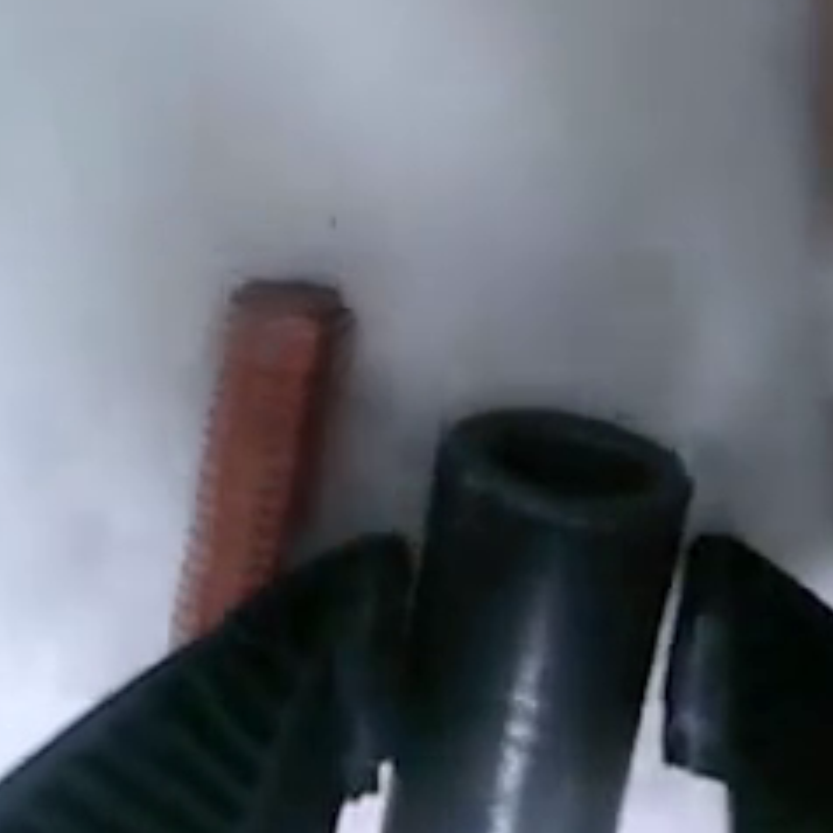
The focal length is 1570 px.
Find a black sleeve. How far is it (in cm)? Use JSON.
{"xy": [537, 698], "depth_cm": 11.5}
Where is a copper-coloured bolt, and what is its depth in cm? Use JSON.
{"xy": [267, 442], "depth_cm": 11.5}
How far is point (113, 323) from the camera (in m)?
0.114
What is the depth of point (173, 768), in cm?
10.2
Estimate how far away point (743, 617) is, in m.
0.115
